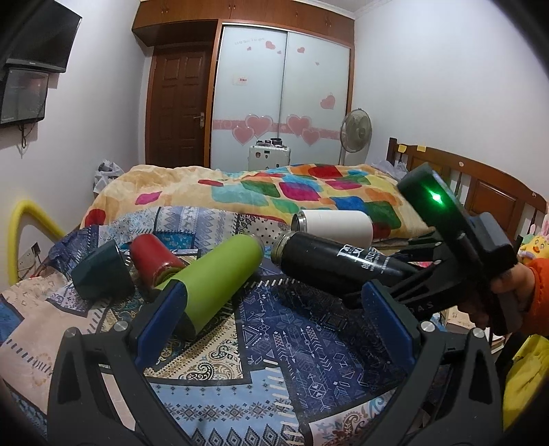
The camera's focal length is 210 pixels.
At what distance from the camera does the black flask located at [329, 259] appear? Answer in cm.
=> Close to 22.2 centimetres.
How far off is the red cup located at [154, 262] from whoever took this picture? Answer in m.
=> Estimated at 0.228 metres.
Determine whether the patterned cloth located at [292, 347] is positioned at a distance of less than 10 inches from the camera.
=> Yes.
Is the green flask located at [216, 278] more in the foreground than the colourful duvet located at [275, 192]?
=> Yes.
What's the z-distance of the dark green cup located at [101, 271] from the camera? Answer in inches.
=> Close to 7.8 inches.
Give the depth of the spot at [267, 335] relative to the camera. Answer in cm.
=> Approximately 21.0 centimetres.
